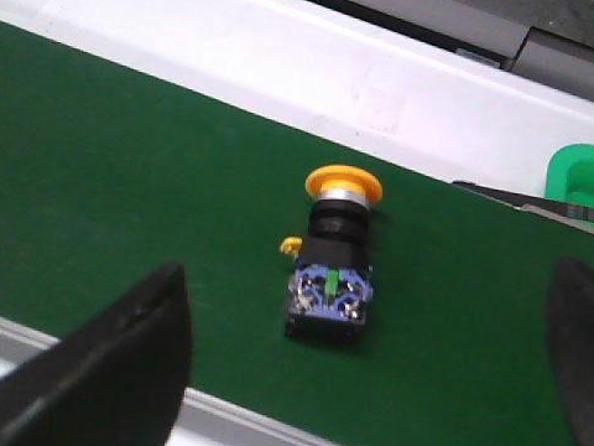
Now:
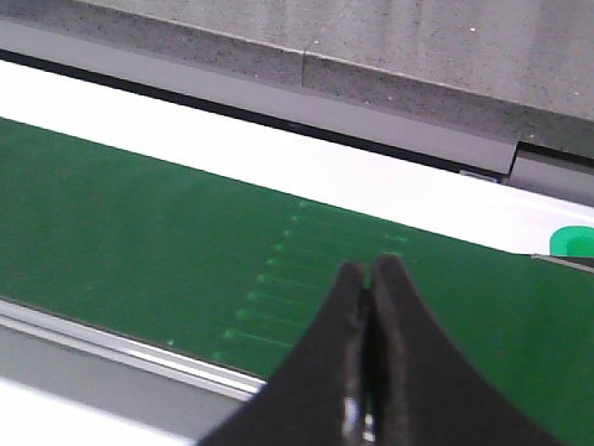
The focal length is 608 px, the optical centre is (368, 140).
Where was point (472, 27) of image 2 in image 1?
out of view
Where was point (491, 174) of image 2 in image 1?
[494, 56]
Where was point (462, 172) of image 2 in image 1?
[459, 52]
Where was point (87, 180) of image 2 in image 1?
out of view
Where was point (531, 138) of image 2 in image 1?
[549, 24]
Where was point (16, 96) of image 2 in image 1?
out of view
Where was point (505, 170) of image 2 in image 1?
[511, 53]
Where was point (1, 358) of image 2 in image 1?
out of view
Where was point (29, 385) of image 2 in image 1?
out of view
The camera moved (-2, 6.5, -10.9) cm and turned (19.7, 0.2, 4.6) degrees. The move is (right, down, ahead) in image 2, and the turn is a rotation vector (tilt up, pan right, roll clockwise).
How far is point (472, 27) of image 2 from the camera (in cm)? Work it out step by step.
In image 1: out of view, so can't triangulate
Depth by eye ≈ 70.9 cm
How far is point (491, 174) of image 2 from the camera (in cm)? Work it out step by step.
In image 1: (494, 56)
Lens distortion: small
Without the rotation = (494, 56) rotated by (-19.7, -0.2, -4.6) degrees = (494, 257)
Parallax in y = 257 - 174 = 83 px
Pixels from centre = 257 - 140 = 117 px
Depth = (focal length * move down - pixels from centre * move ahead) / parallax = (608 * 6.5 - 117 * (-10.9)) / 83 = (3952 - (-1275.3)) / 83 = 5227.3 / 83 = 63.0 cm
